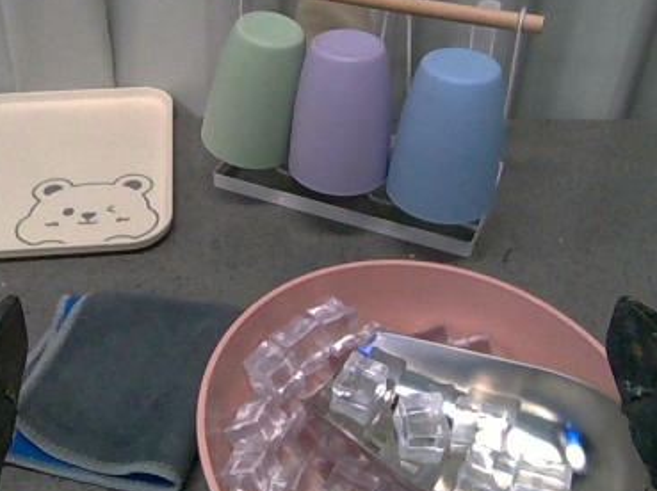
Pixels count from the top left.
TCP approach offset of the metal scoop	132mm
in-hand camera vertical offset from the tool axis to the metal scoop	184mm down
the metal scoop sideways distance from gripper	133mm right
